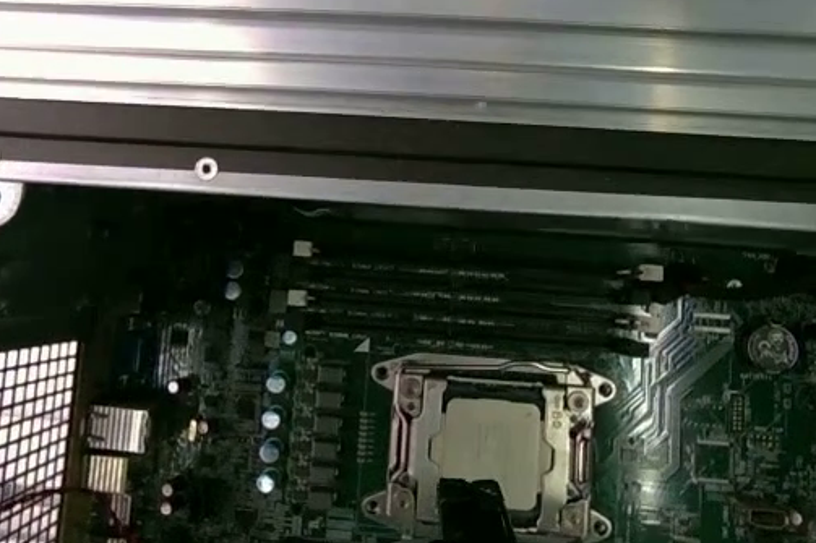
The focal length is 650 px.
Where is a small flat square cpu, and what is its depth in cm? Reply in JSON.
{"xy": [493, 436], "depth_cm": 26.3}
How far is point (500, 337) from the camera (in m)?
0.274
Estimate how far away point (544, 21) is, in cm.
31.7
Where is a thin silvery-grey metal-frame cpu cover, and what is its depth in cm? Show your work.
Location: (412, 451)
Edge pixels: (389, 445), (590, 450)
Apparent size = sqrt((590 - 389)**2 + (450 - 445)**2) = 201 px
True size ~ 8.2 cm
Distance = focal length * true size / apparent size = 650 * 8.2 / 201 = 26.5 cm
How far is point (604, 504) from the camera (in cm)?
26.5
